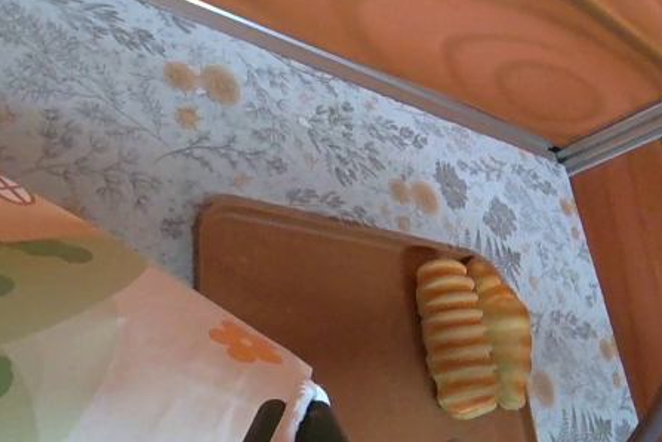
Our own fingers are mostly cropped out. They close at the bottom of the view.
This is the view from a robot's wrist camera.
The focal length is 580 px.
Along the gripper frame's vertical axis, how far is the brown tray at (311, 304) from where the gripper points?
Down: 198 mm.
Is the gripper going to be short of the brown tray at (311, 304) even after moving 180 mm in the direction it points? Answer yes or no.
Yes.
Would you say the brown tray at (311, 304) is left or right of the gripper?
Right.
